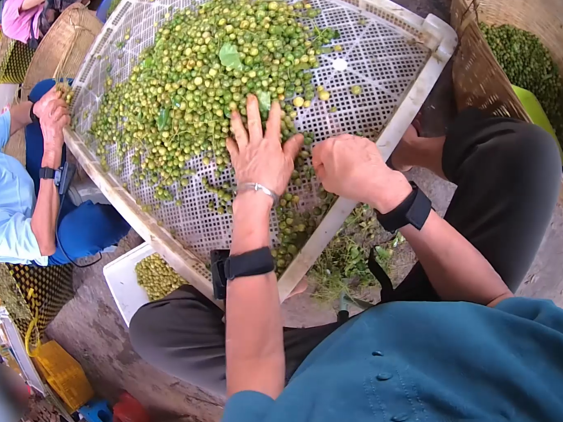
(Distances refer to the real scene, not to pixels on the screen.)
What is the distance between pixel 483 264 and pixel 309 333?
0.27 meters

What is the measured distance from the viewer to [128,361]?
1008mm

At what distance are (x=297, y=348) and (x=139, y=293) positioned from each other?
0.76 m

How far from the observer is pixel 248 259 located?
291 mm

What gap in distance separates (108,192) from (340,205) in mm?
463

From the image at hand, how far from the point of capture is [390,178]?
0.797 feet

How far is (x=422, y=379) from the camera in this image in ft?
0.44

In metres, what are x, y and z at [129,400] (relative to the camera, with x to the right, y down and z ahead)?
(-1.024, 1.255, 1.088)

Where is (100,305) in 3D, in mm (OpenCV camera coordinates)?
(-994, 509, 1046)

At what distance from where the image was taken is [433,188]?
0.60m

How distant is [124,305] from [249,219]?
2.516ft

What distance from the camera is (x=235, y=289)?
0.936 ft

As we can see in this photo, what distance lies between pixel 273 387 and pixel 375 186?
0.801ft

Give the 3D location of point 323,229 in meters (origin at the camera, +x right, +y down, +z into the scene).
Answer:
(0.058, 0.026, 0.345)

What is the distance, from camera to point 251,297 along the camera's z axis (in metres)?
0.28

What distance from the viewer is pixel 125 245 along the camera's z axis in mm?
921

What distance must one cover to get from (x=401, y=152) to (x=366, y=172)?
0.35 meters

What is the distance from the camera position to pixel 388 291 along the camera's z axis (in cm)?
35.0
